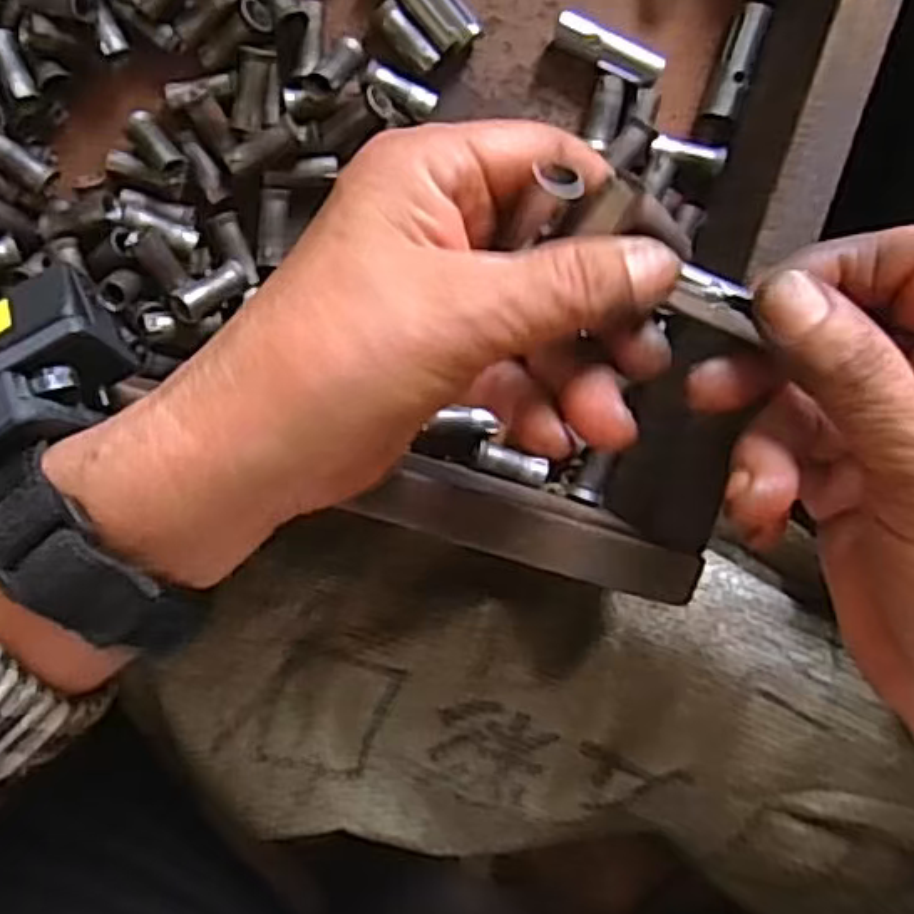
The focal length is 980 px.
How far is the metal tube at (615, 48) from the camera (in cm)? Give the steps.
Edge pixels: (555, 22), (663, 75)
Real size ≈ 3.8 cm
Apparent size = √((663 - 555)² + (75 - 22)²) = 120 px
Depth = focal length · real size / apparent size = 980 · 3.8 / 120 = 31.0 cm
